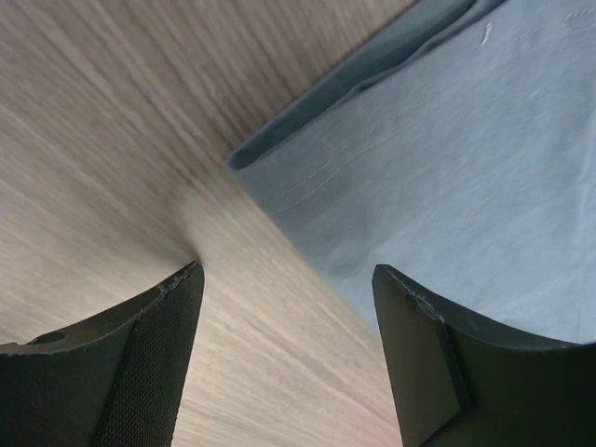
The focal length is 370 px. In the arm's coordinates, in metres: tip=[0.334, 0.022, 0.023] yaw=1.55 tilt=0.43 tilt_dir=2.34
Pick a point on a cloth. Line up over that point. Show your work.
Cloth: pixel (435, 160)
Where the gripper would land: (282, 252)
Offset right in the picture: about 0.067 m
Offset up in the picture: about 0.035 m
Picture right, in the arm's axes = (cos(yaw), sin(yaw)) = (cos(1.55), sin(1.55)) = (0.021, 1.000)
Picture up, in the arm's axes = (-sin(yaw), cos(yaw)) = (-1.000, 0.021)
Move = offset right * picture right + offset up * picture up = 0.067 * (0.021, 1.000) + 0.035 * (-1.000, 0.021) = (-0.034, 0.068) m
New position = tip + move = (0.334, 0.022) + (-0.034, 0.068) = (0.300, 0.090) m
Distance to move = sqrt((-0.034)^2 + 0.068^2) = 0.076 m
Lined up before moving (within 0.02 m)? 0.076 >= 0.02, so no
